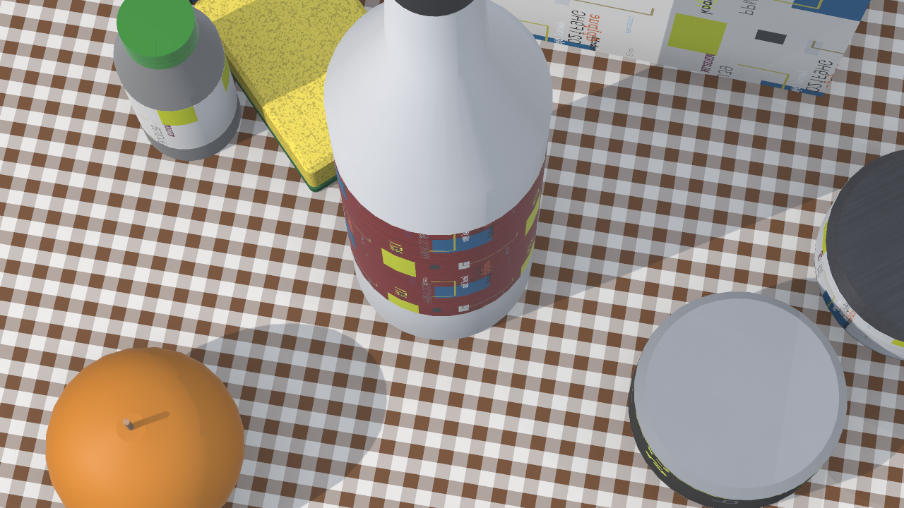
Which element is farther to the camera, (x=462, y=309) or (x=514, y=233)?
(x=462, y=309)

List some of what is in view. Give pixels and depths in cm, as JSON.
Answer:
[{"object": "bottle", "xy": [176, 77], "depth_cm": 74.7}]

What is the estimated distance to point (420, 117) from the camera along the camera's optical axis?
59.1 centimetres

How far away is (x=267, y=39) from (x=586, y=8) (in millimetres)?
135

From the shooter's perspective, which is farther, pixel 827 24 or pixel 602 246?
pixel 602 246

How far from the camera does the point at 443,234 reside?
2.150 ft

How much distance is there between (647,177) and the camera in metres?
0.820

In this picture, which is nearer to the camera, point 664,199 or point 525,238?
point 525,238

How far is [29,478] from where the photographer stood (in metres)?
0.784

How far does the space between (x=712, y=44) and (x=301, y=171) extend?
182 mm

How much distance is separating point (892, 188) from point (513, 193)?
0.211 m

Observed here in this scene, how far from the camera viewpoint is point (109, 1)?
84.4 centimetres

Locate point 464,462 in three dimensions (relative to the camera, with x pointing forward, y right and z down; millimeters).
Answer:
(785, 5, 86)

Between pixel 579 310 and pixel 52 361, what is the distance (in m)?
0.222

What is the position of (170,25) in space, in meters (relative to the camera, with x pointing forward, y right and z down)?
(0.731, -0.108, -0.088)

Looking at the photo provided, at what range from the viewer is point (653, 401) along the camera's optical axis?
75.6cm

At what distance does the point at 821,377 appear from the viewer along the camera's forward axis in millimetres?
759

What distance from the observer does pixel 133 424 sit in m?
0.718
